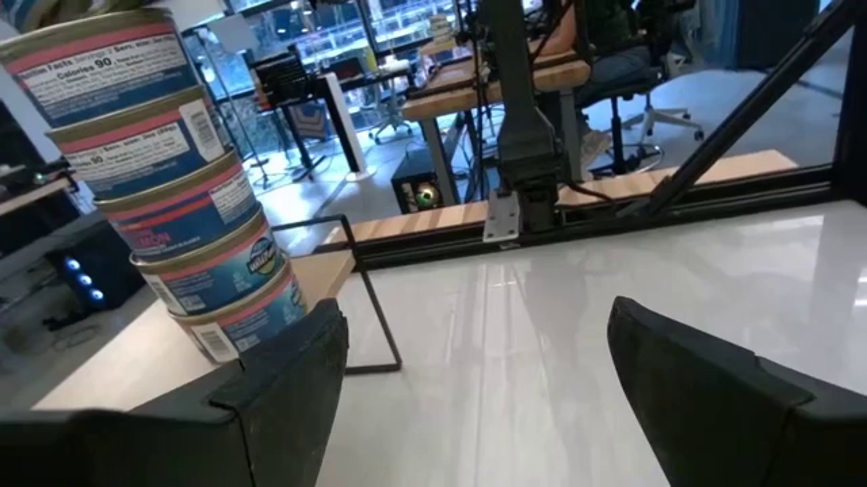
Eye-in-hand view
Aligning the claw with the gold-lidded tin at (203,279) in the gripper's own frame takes 152 mm to the left and 52 mm down.
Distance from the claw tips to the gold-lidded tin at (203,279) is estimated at 216 mm.
